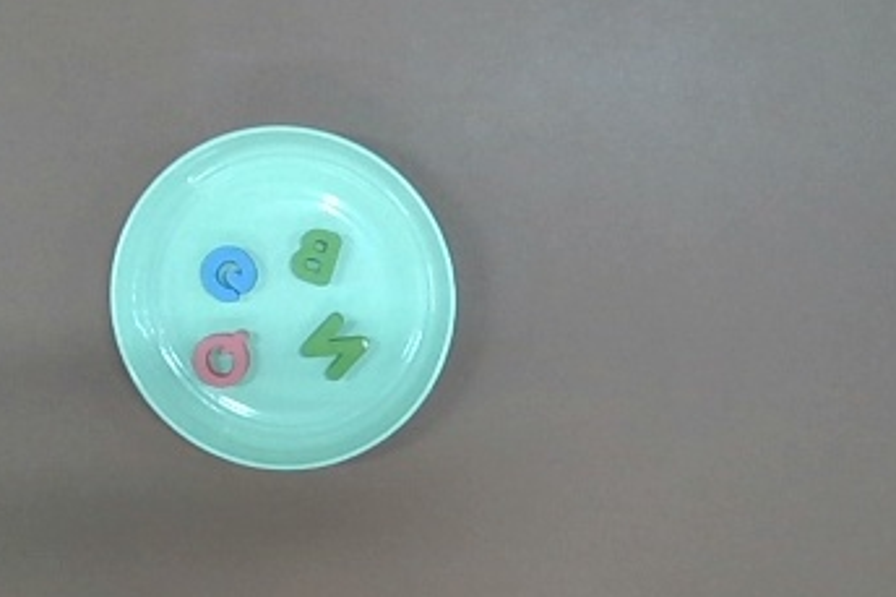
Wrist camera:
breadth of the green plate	7.7 in
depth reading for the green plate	23.5 in
